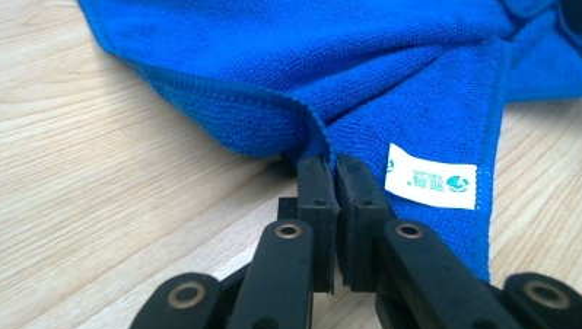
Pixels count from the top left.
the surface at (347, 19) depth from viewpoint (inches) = 6.2
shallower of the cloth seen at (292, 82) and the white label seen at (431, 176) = white label
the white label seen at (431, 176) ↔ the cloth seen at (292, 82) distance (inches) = 2.6
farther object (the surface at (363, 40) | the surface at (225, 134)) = surface at (363, 40)
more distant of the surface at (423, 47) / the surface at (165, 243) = surface at (423, 47)
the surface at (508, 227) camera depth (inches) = 4.9
